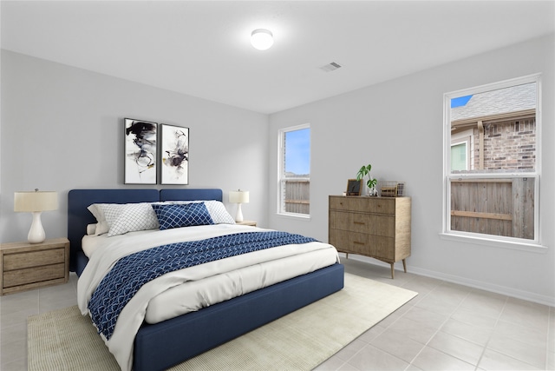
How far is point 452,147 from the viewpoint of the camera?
11.4ft

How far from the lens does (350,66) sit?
138 inches

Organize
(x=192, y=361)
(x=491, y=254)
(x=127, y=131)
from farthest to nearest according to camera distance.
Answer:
(x=127, y=131) → (x=491, y=254) → (x=192, y=361)

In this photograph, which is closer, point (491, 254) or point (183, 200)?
point (491, 254)

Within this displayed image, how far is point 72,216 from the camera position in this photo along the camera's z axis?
349 cm

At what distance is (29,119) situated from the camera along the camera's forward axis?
3.27 metres

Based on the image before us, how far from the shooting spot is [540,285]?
279 cm

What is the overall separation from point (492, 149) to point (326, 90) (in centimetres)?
234

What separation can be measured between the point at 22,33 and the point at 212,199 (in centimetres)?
301

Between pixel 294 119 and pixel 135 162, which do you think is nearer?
pixel 135 162

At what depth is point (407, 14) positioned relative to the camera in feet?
8.05

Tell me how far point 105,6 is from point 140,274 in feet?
7.21

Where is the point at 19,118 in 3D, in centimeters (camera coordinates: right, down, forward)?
(-292, -76, 320)

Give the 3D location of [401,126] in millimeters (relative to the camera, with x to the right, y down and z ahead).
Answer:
(1692, -807, 3875)

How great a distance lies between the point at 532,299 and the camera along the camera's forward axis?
2830mm

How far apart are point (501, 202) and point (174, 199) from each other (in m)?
4.19

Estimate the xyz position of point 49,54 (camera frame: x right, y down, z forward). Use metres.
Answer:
(-2.59, -1.49, 3.22)

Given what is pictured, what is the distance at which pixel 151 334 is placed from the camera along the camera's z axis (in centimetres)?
164

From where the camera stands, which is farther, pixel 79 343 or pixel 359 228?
pixel 359 228

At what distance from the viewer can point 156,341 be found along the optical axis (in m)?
1.66

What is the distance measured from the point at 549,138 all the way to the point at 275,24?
2.86 m

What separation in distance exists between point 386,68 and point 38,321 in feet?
14.4

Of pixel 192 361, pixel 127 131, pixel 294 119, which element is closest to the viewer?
pixel 192 361
